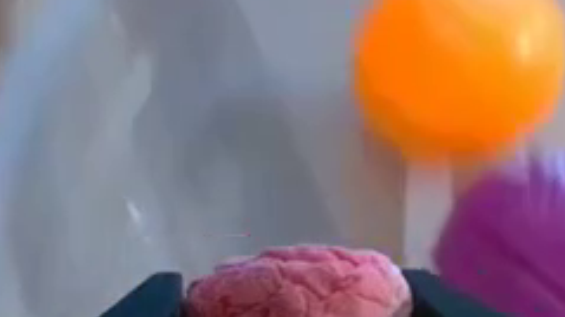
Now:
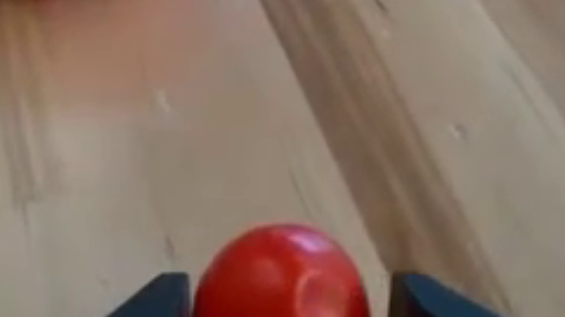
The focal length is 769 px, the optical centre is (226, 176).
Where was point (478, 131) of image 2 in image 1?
[76, 107]
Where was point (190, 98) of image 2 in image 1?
out of view
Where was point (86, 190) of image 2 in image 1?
out of view
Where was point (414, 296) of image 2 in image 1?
on the gripper
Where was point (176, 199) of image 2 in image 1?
out of view
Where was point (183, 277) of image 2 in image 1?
on the gripper
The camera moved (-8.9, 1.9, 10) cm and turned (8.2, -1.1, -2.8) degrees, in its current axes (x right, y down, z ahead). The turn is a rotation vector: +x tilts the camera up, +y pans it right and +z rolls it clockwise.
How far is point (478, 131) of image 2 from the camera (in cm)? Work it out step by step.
Match in image 1: (76, 107)
Lens distortion: small
Corrected for the turn = (76, 107) rotated by (-8.2, 1.1, 2.8) degrees = (93, 210)
Disparity in x = 93 - 478 = -385 px
Pixels from centre = 93 - 226 = -133 px
Depth = (focal length × move right - pixels from centre × move ahead) / disparity = (769 × (-8.9) - (-133) × 10) / (-385) = (-6844.1 - (-1330)) / (-385) = -5514.1 / (-385) = 14.3 cm
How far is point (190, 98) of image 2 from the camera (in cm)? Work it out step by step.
Match in image 1: out of view, so can't triangulate
Depth ≈ 15.0 cm
